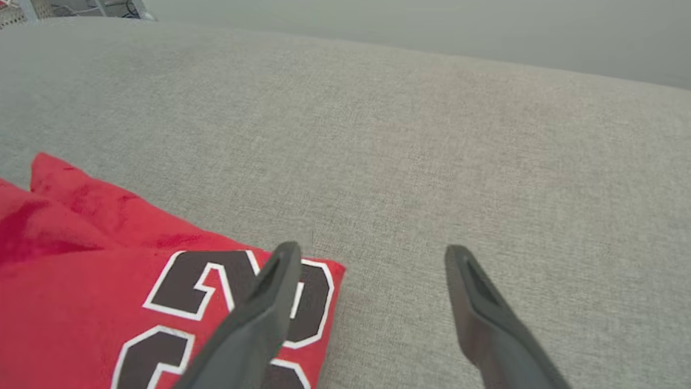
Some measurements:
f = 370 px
(1) Would you say point <568, 155> or point <386, 282> is farther from the camera?
Solution: point <568, 155>
(2) Would you say point <103, 213> or point <575, 98> is farther from the camera?
Solution: point <575, 98>
(3) Would you say point <649, 231> or point <560, 163> is farther from the camera?
Solution: point <560, 163>
(4) Kindly provide the distance between point <560, 163> and point <568, 155>.
Solution: 0.013 m
